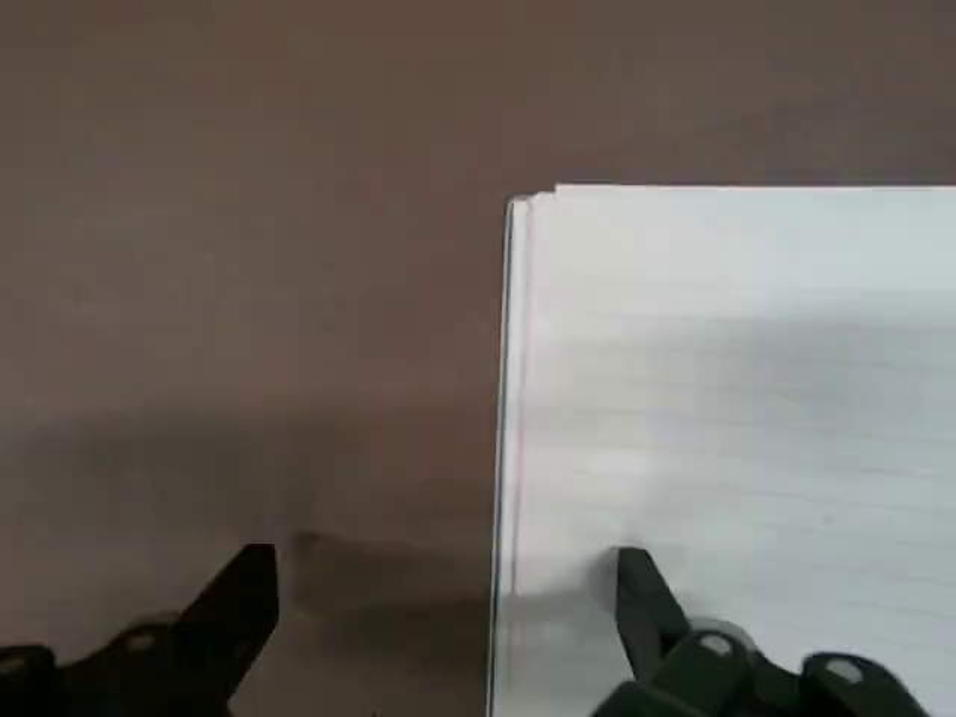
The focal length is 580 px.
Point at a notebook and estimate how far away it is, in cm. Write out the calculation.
Location: (728, 359)
Opposite edges: (722, 188), (722, 617)
Span in pixels = 617 - 188 = 429 px
Actual span ~ 10.5 cm
Distance from the camera = focal length * actual span / span in pixels = 580 * 10.5 / 429 = 14.2 cm
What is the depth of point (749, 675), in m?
0.09
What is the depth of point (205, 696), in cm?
7.6
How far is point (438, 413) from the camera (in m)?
0.15
